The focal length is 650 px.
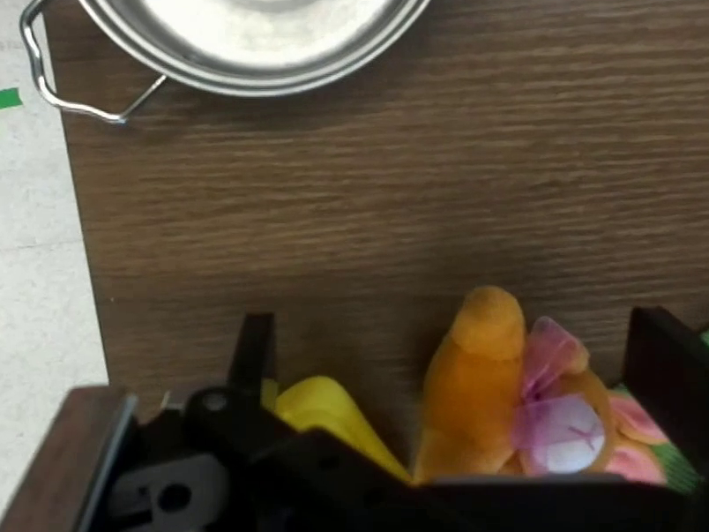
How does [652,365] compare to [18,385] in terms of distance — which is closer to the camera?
[652,365]

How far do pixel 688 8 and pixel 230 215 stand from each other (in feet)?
0.487

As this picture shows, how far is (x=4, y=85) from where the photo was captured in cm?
91.4

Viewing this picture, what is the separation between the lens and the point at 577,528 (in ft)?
0.275

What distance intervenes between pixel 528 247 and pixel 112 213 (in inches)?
5.20

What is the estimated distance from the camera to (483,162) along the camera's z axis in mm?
199

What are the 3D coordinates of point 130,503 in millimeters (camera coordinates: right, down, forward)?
(-34, 37, 99)

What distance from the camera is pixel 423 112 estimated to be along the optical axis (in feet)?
0.642

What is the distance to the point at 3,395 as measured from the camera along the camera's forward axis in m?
1.030

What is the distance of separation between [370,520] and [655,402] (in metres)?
0.091

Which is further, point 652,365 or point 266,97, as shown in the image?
point 266,97

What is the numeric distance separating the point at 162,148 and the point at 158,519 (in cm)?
12.7

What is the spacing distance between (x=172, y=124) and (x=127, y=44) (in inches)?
1.11

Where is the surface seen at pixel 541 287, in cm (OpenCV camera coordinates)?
(6.0, 0.7, 20.8)

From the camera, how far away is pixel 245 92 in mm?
180

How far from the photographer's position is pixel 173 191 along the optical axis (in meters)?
0.202

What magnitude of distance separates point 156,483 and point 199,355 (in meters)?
0.116

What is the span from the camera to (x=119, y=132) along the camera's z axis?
0.650 feet

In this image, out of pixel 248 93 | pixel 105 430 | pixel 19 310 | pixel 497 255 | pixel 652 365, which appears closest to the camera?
pixel 105 430

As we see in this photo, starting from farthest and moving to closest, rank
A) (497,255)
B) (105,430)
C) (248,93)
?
(497,255) → (248,93) → (105,430)

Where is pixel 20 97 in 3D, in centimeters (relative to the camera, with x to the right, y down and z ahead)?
(-47.7, -24.1, 91.8)

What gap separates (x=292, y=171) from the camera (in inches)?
7.89

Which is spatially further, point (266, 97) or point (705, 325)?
point (705, 325)
